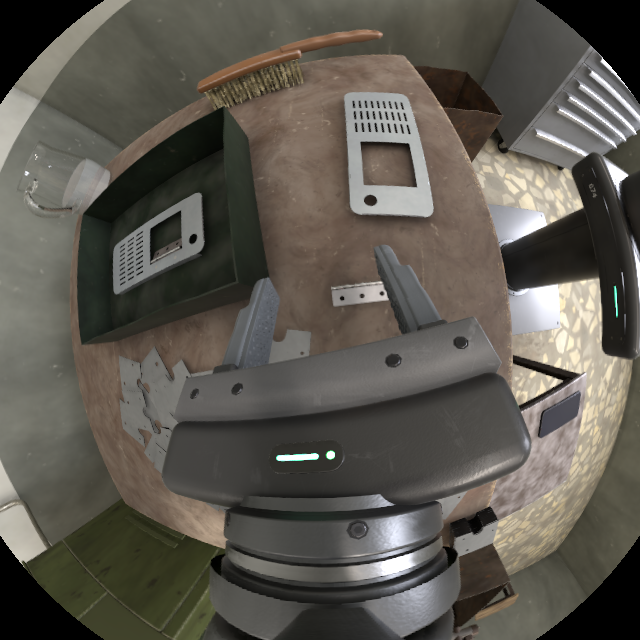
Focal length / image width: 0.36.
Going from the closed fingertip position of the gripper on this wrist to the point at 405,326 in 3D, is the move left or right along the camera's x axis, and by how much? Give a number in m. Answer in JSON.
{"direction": "right", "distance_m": 0.032}

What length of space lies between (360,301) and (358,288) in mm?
12

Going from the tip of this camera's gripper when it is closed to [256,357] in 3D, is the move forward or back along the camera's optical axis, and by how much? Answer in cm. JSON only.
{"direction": "back", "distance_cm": 4.2}

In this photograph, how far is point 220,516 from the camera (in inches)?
10.16

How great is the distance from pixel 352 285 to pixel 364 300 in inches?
0.71

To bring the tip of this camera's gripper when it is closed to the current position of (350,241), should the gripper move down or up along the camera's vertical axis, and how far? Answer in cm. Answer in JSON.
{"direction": "up", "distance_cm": 4.7}

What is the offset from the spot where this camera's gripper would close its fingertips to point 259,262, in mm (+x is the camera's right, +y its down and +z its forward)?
(-60, -24, 60)

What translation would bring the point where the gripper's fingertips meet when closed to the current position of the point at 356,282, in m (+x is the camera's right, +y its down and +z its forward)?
(0.033, -0.005, 0.067)

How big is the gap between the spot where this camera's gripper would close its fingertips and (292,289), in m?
0.082

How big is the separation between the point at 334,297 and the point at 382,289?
0.046 metres

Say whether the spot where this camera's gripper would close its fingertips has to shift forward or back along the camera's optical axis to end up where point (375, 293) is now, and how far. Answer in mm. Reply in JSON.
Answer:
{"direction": "forward", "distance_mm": 61}

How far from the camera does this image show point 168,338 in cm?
25.6

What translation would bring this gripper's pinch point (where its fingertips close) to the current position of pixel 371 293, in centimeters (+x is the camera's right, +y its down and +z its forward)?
(4.6, 0.6, 6.1)

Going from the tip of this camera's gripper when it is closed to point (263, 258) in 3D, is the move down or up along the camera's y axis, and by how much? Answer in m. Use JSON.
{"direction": "up", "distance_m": 0.031}

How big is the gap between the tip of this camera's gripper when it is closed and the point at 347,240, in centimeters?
8.6

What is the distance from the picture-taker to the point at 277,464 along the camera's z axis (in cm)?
4.8

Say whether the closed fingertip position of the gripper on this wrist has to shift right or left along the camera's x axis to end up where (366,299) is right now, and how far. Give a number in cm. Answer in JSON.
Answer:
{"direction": "right", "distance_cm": 4.1}

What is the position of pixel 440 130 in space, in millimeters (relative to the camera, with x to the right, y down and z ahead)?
(152, -238, 195)

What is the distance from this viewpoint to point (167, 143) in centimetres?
18.6

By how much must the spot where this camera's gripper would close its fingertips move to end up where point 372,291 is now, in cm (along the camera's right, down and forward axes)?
(4.7, 0.4, 6.1)
